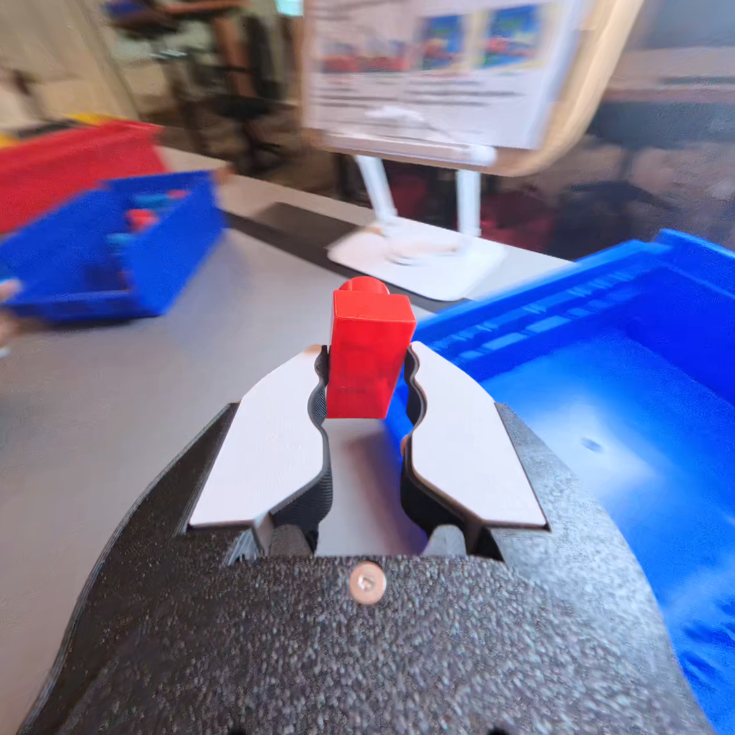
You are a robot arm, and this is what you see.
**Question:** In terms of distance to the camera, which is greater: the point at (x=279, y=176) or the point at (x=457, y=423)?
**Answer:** point at (x=279, y=176)

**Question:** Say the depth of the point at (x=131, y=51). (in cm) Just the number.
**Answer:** 427.7

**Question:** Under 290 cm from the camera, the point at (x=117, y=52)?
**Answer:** no

